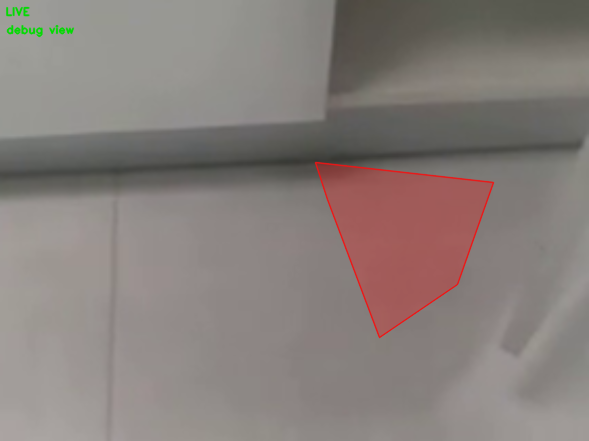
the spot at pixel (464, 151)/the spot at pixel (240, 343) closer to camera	the spot at pixel (240, 343)
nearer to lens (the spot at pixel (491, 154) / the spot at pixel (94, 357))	the spot at pixel (94, 357)
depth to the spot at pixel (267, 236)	88.4 cm
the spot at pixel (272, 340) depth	81.1 cm
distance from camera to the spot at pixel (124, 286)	83.8 cm
